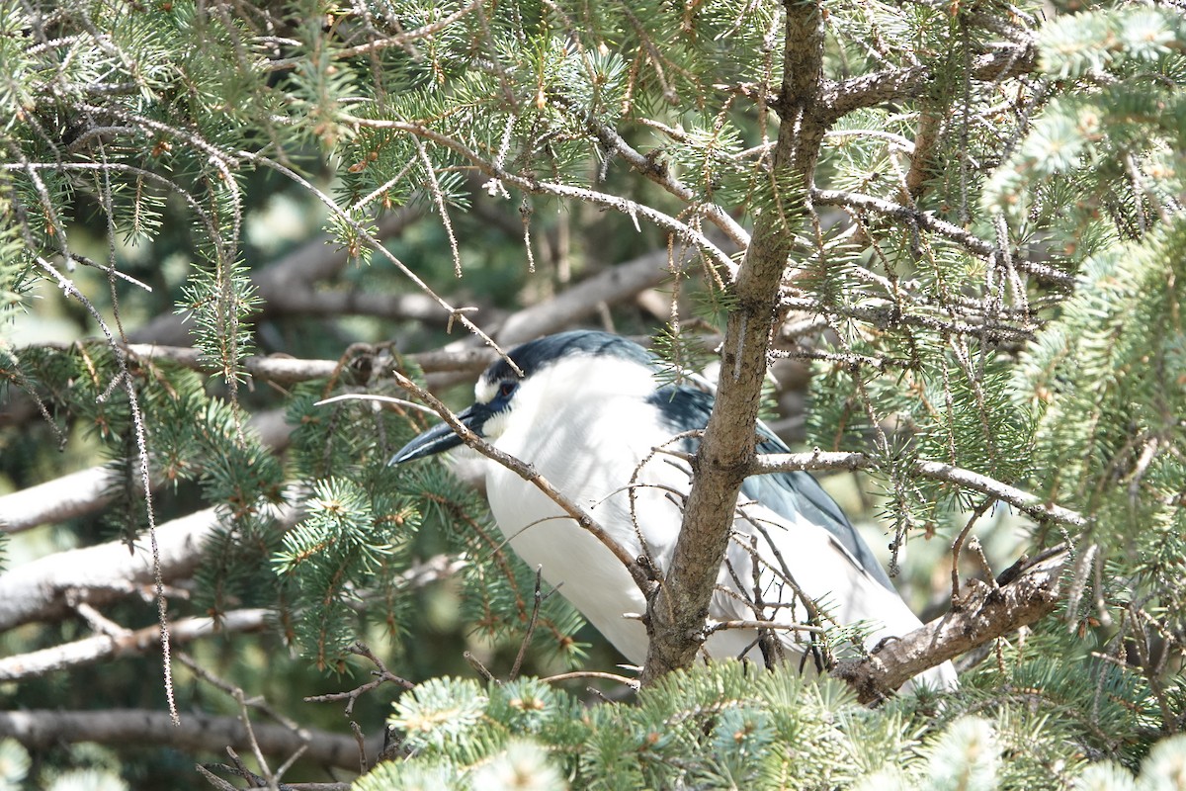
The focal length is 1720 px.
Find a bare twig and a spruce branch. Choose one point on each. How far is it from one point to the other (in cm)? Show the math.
Bare twig: pixel (926, 472), depth ~ 121.2 cm
Spruce branch: pixel (558, 188), depth ~ 121.5 cm
Offset in the image plane ~ 32.8 cm
Depth offset = 121.5 - 121.2 = 0.3 cm
Straight-line distance = sqrt(offset in the image plane**2 + depth offset**2) = sqrt(32.8**2 + 0.3**2) = 32.8 cm
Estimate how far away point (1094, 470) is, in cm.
102.7
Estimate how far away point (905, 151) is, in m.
1.298
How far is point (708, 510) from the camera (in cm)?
124.4
